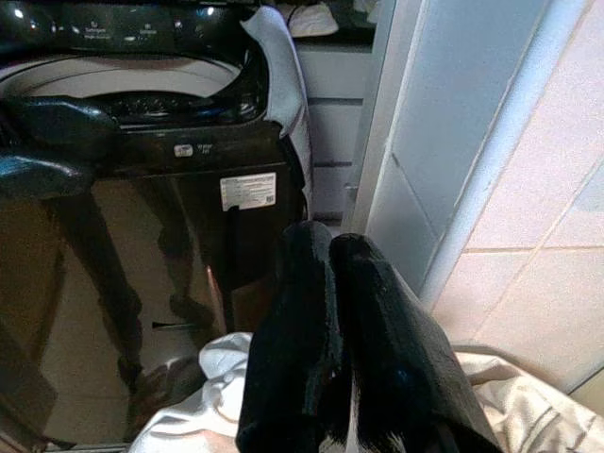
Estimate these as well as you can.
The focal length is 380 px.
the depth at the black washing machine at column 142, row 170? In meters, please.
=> I'd estimate 0.425m.
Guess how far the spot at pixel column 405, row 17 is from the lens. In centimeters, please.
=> Depth: 28.5cm.
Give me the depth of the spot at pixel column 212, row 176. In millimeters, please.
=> That's 446mm.
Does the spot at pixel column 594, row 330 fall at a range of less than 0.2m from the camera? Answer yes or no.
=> No
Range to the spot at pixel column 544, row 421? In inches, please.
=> The depth is 11.1in.
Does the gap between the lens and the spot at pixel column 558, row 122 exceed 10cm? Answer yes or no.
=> Yes
